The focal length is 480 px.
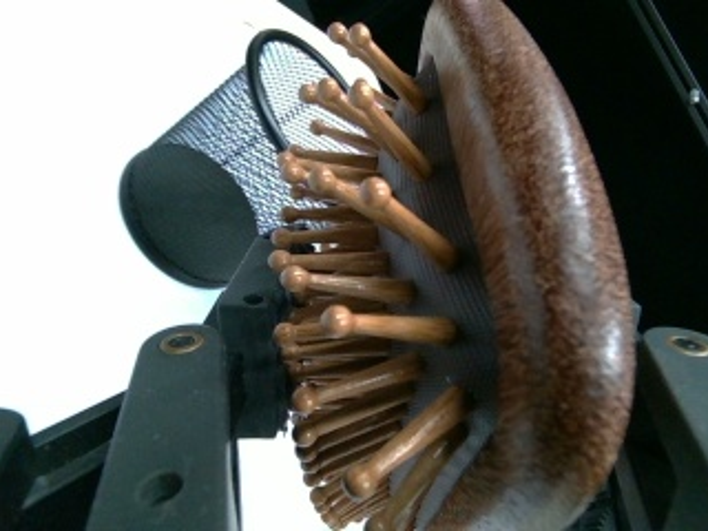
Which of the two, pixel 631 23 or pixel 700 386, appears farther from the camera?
pixel 631 23

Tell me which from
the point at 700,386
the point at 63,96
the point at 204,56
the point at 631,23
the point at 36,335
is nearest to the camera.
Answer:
the point at 700,386

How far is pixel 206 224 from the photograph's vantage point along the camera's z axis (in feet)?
0.838

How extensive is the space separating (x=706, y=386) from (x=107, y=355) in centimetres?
20.3

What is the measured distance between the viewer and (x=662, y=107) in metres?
1.033

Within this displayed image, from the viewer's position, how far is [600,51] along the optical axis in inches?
44.26

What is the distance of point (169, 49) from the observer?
0.987 feet

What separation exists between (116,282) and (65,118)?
0.081m

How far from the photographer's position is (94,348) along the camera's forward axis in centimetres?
19.6

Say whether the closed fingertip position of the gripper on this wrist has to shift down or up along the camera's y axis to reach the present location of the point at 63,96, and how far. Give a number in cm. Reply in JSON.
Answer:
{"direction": "up", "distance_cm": 8.1}

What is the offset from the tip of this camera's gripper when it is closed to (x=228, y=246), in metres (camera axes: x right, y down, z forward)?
(-0.082, -0.012, 0.151)

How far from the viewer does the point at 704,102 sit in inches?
38.06

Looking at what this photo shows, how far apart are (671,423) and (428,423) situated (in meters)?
0.032

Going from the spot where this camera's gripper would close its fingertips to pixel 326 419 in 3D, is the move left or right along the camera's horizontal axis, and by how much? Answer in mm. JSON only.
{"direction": "left", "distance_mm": 19}

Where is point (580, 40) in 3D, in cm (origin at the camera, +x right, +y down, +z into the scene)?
(56.0, -55.5, 115.6)

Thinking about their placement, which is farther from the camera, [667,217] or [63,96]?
[667,217]

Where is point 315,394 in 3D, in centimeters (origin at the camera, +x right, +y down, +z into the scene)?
(-0.6, 2.1, 7.9)

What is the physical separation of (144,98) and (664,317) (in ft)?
3.734

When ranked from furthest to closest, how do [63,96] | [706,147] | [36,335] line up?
[706,147]
[63,96]
[36,335]

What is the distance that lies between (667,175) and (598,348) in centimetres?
120.5

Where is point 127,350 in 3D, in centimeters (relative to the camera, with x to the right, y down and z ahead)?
(-9.6, 3.6, 20.7)

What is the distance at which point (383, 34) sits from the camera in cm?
138.0

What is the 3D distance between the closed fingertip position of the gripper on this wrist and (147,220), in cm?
16.5

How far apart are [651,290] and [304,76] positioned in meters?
1.091

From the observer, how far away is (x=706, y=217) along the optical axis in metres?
0.980

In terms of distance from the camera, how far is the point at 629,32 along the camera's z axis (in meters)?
1.075

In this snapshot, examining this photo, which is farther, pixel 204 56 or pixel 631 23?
pixel 631 23
